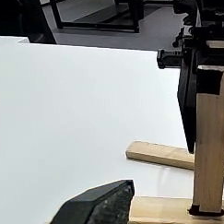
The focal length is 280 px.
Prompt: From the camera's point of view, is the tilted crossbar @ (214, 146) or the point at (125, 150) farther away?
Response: the point at (125, 150)

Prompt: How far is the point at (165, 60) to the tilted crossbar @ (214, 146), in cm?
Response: about 8.4 centimetres

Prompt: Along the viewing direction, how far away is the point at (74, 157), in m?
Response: about 0.361 metres

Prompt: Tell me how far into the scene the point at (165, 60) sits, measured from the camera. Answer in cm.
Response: about 23.4 centimetres

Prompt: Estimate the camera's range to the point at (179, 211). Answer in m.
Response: about 0.227 metres

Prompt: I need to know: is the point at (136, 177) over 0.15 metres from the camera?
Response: yes

